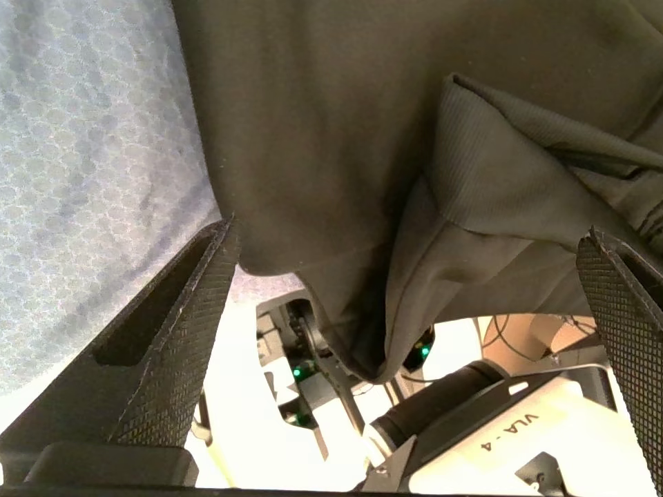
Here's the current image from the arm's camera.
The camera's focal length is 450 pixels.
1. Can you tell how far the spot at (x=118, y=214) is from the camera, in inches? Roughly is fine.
9 in
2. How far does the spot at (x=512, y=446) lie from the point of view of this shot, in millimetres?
382 mm
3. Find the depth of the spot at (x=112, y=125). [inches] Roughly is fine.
8 in
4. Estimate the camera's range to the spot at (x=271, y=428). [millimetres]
798 mm
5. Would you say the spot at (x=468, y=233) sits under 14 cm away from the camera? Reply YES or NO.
NO
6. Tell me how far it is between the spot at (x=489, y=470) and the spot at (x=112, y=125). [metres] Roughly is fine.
0.37 m
